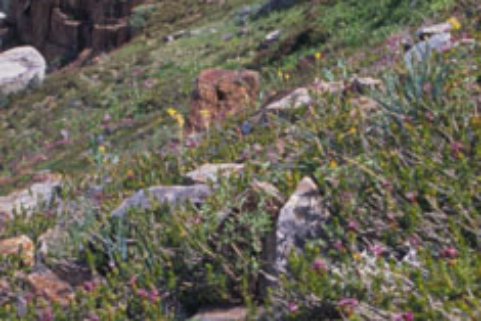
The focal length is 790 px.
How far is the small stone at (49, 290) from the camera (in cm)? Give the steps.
Endpoints: (29, 273), (68, 303)
Real span: about 34.5 cm
Span in pixels = sqrt((68 - 29)^2 + (303 - 273)^2) = 49 px
Distance = focal length * real span / span in pixels = 790 * 34.5 / 49 = 556.2 cm
